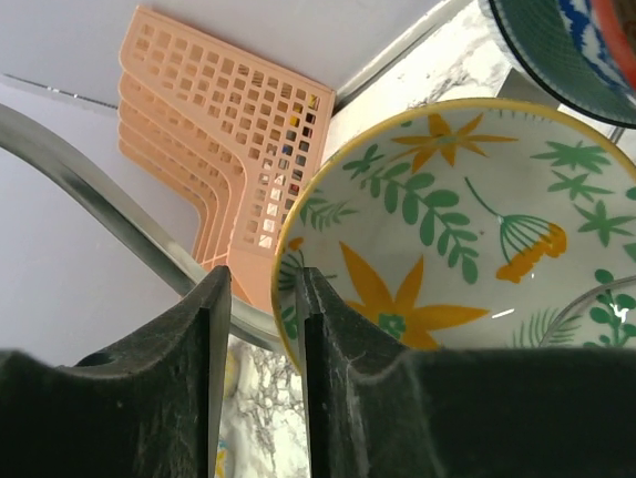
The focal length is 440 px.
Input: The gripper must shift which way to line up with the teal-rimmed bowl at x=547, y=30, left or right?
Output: The side of the gripper that the teal-rimmed bowl at x=547, y=30 is on is the right.
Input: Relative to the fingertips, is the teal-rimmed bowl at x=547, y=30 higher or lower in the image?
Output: The teal-rimmed bowl at x=547, y=30 is higher in the image.
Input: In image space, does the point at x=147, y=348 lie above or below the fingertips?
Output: In the photo, the point at x=147, y=348 is below the fingertips.
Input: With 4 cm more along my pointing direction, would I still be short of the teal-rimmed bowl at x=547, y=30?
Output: Nope
